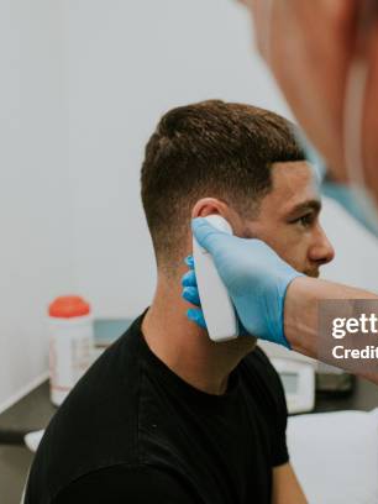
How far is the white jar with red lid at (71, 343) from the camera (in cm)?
148.8
